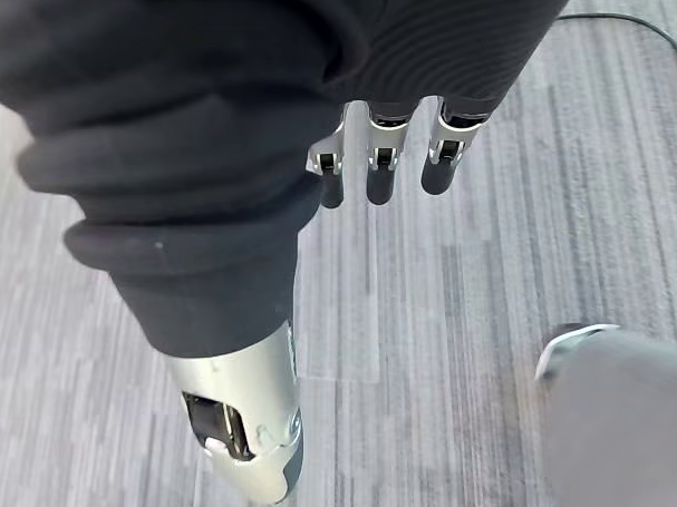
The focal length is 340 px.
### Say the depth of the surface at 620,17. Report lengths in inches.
Around 21.5 inches.

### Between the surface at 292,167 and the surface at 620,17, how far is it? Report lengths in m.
Around 0.755 metres.

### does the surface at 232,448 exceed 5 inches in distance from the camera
No.

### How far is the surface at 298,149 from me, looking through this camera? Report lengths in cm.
Around 5.9 centimetres.

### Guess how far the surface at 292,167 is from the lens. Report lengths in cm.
Around 6.1 centimetres.

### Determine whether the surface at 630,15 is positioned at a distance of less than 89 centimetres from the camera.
Yes.

